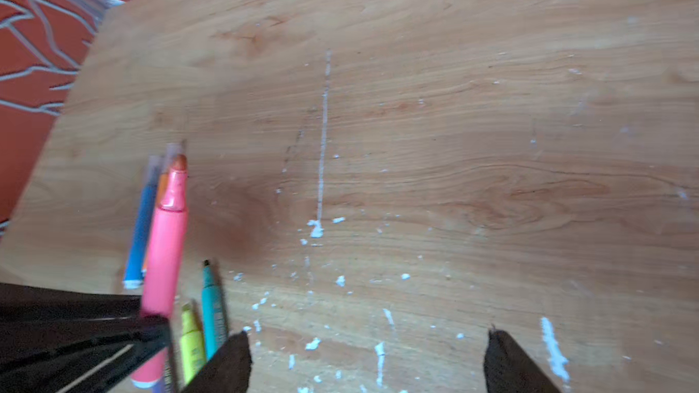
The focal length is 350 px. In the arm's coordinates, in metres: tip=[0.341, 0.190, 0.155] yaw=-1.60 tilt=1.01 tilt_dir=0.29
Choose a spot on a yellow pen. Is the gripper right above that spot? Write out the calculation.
Yellow pen: pixel (191, 341)
Spot straight below the gripper: (470, 342)
Error right in the image: about -0.219 m
Error up in the image: about 0.003 m
Image right, in the arm's axes = (cos(yaw), sin(yaw)) = (cos(-1.60), sin(-1.60)) = (-0.029, -1.000)
Image up, in the arm's axes = (-sin(yaw), cos(yaw)) = (1.000, -0.029)
Move = error right * image right + error up * image up = -0.219 * (-0.029, -1.000) + 0.003 * (1.000, -0.029) = (0.009, 0.219) m
Goal = tip + move = (0.341, 0.190) + (0.009, 0.219) = (0.350, 0.409) m
Length of the move = sqrt(0.009^2 + 0.219^2) = 0.219 m
Lined up (within 0.02 m)? 0.219 >= 0.02, so no
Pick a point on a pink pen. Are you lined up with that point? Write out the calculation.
Pink pen: pixel (164, 255)
Spot straight below the gripper: (470, 342)
Error right in the image: about -0.121 m
Error up in the image: about 0.038 m
Image right, in the arm's axes = (cos(yaw), sin(yaw)) = (cos(-1.60), sin(-1.60)) = (-0.029, -1.000)
Image up, in the arm's axes = (-sin(yaw), cos(yaw)) = (1.000, -0.029)
Move = error right * image right + error up * image up = -0.121 * (-0.029, -1.000) + 0.038 * (1.000, -0.029) = (0.042, 0.120) m
Goal = tip + move = (0.341, 0.190) + (0.042, 0.120) = (0.383, 0.310) m
Length of the move = sqrt(0.042^2 + 0.120^2) = 0.127 m
Lined up (within 0.02 m)? 0.127 >= 0.02, so no
